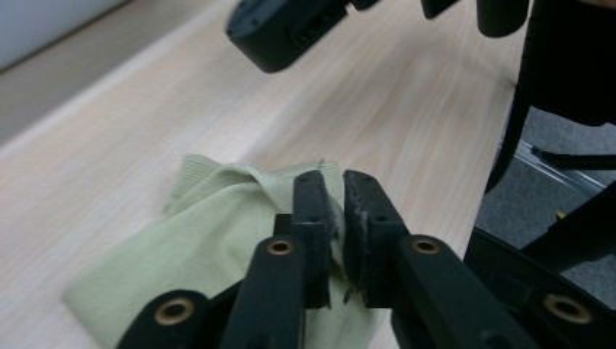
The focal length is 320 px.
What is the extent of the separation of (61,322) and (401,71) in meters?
0.216

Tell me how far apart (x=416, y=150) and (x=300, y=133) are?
68 mm

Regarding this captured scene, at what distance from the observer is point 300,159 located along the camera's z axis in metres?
0.160

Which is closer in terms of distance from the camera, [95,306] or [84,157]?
[95,306]

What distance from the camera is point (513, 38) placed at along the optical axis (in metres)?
0.266

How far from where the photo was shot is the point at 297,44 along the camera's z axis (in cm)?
11.1

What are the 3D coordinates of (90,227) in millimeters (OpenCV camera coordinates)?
(-85, 21, 123)

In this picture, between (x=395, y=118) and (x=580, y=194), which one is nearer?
(x=395, y=118)

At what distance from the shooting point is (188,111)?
15.9 centimetres

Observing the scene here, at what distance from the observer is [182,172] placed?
13.9 centimetres

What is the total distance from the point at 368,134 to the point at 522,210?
999mm

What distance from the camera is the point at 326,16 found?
0.110 metres

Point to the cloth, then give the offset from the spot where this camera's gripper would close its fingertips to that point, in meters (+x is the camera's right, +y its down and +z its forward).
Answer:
[218, 240], offset (-0.040, 0.015, -0.007)

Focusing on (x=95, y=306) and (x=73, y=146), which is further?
(x=73, y=146)

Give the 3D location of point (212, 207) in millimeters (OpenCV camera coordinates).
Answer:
(-32, 11, 107)

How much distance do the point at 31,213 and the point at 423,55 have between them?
239 millimetres

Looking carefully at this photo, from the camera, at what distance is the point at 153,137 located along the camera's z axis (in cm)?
14.8

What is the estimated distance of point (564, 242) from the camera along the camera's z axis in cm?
37.6
